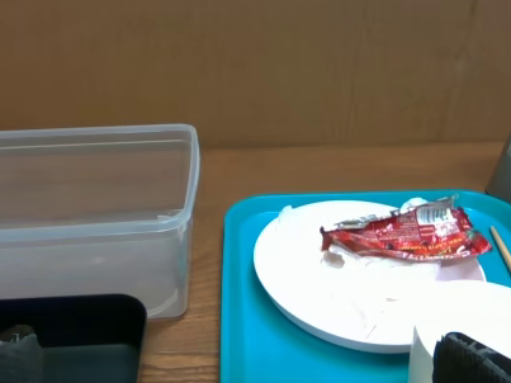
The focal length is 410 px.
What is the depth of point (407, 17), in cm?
52.8
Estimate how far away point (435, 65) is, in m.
0.56
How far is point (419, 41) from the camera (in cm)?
54.5
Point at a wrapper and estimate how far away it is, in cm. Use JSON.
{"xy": [397, 232], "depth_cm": 34.5}
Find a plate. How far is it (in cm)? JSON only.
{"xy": [340, 296], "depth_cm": 33.5}
